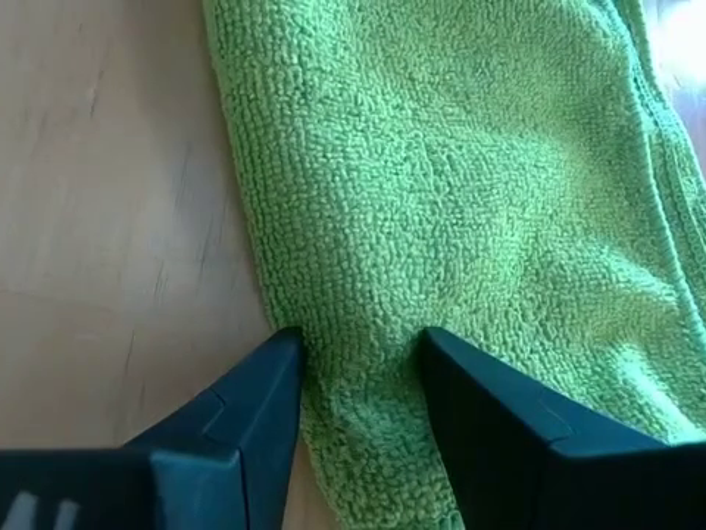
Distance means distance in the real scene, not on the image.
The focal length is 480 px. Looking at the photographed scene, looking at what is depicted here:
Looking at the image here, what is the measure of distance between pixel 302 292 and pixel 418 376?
0.109 feet

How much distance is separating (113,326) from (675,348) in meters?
0.155

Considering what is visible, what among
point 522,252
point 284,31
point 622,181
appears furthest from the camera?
point 622,181

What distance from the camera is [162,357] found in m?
0.091

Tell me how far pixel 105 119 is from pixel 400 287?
2.91 inches

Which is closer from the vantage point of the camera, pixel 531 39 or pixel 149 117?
pixel 149 117

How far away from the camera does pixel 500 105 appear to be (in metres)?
0.148

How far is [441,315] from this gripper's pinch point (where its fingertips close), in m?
0.023

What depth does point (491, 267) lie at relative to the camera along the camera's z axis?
0.128 meters

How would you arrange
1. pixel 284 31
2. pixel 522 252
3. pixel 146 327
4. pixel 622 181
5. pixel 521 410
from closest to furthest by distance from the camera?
pixel 521 410 → pixel 146 327 → pixel 284 31 → pixel 522 252 → pixel 622 181

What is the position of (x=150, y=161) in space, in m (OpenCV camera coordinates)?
(-0.043, -0.022, 0.098)

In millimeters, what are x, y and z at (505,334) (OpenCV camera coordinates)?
(39, 18, 126)

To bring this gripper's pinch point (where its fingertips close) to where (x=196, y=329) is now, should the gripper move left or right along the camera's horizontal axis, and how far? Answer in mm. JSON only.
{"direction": "left", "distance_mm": 34}

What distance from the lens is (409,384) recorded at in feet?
0.361

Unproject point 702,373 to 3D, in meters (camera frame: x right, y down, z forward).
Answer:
(0.103, 0.032, 0.148)

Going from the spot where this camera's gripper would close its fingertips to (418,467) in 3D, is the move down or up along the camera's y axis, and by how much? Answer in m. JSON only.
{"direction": "down", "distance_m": 0.025}

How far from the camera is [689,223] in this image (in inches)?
6.45

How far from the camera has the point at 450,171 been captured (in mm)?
131

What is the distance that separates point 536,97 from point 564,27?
26 mm

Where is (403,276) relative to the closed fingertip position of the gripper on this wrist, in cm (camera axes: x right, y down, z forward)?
(1.0, -1.6, 0.4)

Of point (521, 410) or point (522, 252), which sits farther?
point (522, 252)

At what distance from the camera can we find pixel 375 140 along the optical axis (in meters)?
0.122

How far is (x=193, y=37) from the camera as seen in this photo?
10.7cm

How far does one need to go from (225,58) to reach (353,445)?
3.61 inches

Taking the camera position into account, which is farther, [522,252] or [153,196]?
[522,252]

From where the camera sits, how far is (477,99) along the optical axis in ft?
0.473
